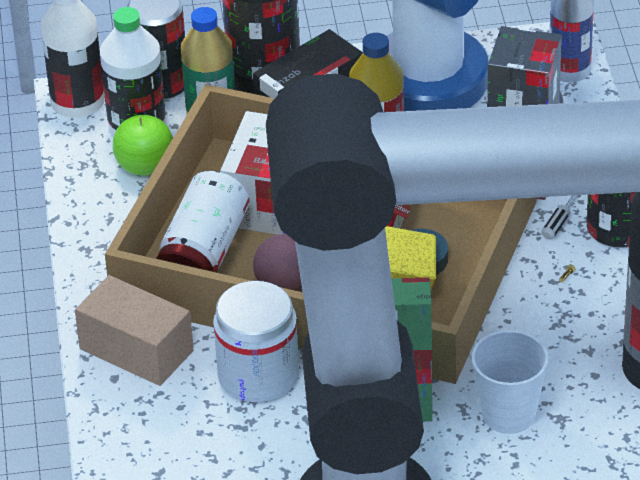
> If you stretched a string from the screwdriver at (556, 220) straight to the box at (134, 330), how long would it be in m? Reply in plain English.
Between the screwdriver at (556, 220) and the box at (134, 330), the distance is 0.51 m.
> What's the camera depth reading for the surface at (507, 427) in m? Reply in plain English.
The depth at the surface at (507, 427) is 3.01 m.
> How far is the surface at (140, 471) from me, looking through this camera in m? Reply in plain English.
The camera sees the surface at (140, 471) at a depth of 2.99 m.
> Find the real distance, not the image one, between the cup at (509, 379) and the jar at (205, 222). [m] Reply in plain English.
The estimated distance from the jar at (205, 222) to the cup at (509, 379) is 0.38 m.
